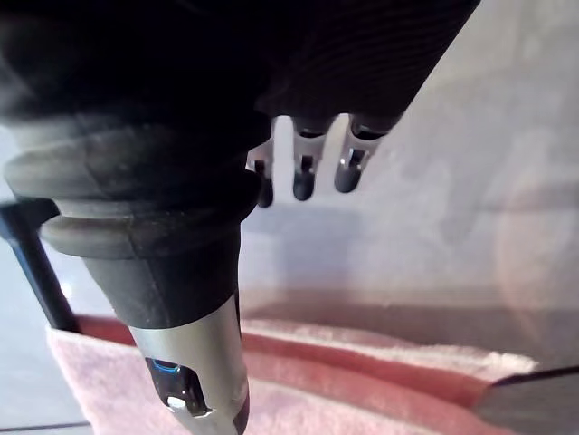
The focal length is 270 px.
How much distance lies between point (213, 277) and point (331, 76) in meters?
0.06

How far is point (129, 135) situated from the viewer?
1.66 inches

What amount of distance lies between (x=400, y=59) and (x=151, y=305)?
0.09m

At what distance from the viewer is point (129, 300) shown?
59 mm

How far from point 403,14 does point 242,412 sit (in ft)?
0.40

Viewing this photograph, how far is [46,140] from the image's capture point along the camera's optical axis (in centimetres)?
4.6

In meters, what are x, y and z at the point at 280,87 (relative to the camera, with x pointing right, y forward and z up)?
(0.000, 0.068, 0.036)

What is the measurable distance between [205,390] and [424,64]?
11.2cm

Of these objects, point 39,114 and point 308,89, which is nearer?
point 39,114

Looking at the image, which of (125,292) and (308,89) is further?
(308,89)

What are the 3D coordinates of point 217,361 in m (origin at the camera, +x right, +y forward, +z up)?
(-0.018, 0.075, -0.037)

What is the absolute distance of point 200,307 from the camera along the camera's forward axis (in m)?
0.06

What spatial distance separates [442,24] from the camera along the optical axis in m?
0.06

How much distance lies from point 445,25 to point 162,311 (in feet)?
0.31

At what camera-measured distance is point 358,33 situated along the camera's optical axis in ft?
0.21

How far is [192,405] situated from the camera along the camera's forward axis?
7.7 centimetres

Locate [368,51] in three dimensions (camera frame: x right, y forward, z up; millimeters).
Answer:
(22, 69, 46)

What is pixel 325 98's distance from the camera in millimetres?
87

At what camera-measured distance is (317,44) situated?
6.4cm
